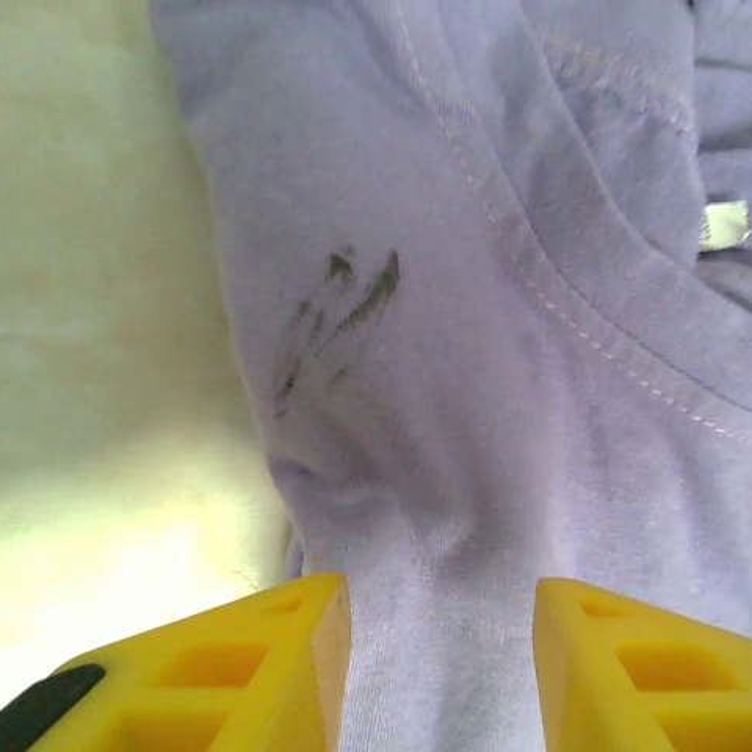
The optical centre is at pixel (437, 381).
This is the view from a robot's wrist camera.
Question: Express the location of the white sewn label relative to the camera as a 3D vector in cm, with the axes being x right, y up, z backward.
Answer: (7.3, 3.9, -15.4)

